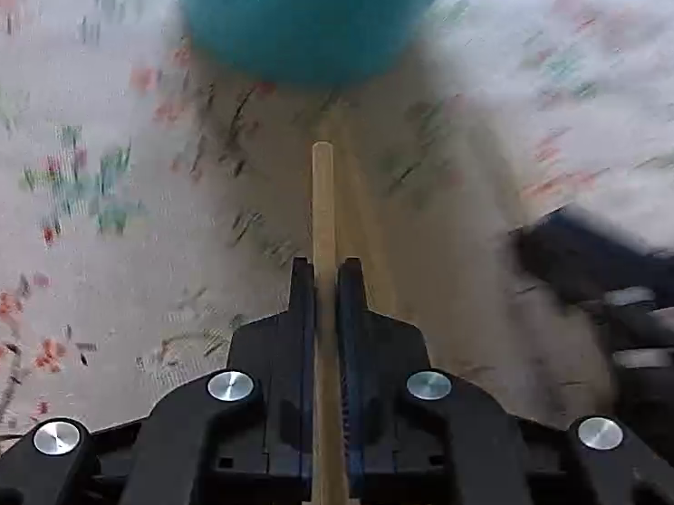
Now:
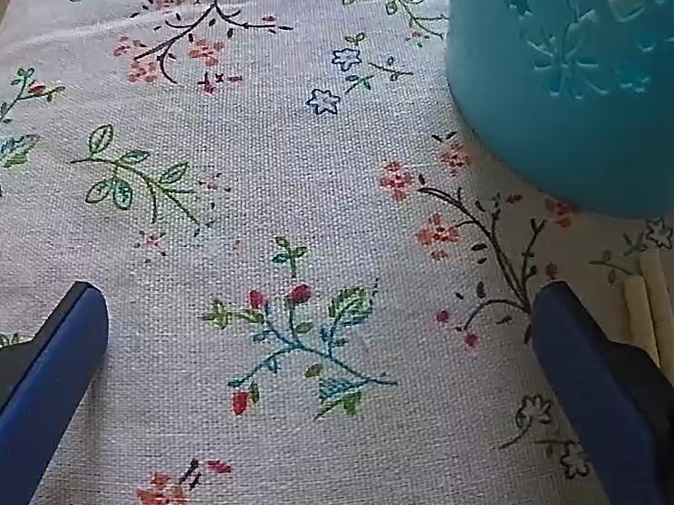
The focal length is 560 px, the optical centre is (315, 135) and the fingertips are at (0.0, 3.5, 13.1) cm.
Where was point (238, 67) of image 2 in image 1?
[30, 9]
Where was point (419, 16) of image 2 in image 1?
out of view
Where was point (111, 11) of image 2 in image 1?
out of view
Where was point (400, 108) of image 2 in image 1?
[146, 25]
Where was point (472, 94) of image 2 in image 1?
[191, 10]
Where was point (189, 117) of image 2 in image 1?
out of view
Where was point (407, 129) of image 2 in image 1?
[150, 40]
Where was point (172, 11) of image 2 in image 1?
out of view
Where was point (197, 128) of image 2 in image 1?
[3, 57]
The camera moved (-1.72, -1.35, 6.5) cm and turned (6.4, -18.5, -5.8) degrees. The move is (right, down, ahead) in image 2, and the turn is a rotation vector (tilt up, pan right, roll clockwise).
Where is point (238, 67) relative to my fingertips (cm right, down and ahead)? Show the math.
In image 1: (30, 9)
Lens distortion: too large to triangulate
Depth ≈ 16.6 cm
Right of the camera = (x - centre x) * depth / focal length = (238 - 315) * 16.6 / 560 = -2.3 cm
Down from the camera = (y - centre y) * depth / focal length = (67 - 135) * 16.6 / 560 = -2.0 cm
Offset = (right, down, depth) - fingertips = (-2.3, -2.0, 16.6) - (0.0, 3.5, 13.1) = (-2.3, -5.5, 3.5) cm
Is that point where the fingertips would close? no
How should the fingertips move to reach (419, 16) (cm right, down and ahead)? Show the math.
In image 1: out of view, so can't triangulate
Depth ≈ 18.0 cm
Right of the camera ≈ 3.5 cm
Down from the camera ≈ -3.9 cm
Offset = (right, down, depth) - fingertips = (3.5, -3.9, 18.0) - (0.0, 3.5, 13.1) = (3.5, -7.4, 4.9) cm
Is that point where the fingertips would close? no
